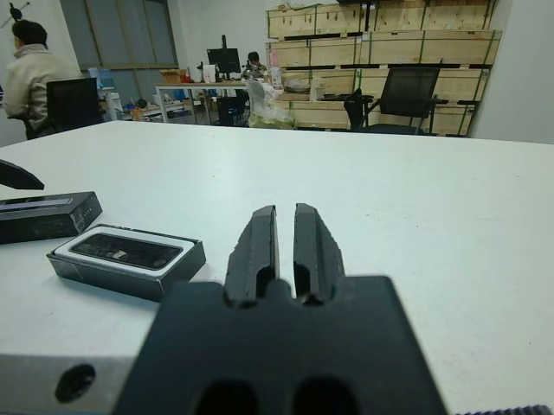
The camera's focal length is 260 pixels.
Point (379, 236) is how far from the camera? 0.24 m
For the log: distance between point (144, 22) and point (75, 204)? 5.31 m
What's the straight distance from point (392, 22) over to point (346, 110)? 0.82 m
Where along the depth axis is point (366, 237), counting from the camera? 0.24 m
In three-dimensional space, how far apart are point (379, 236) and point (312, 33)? 2.71 m
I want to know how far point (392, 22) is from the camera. 2.12 m
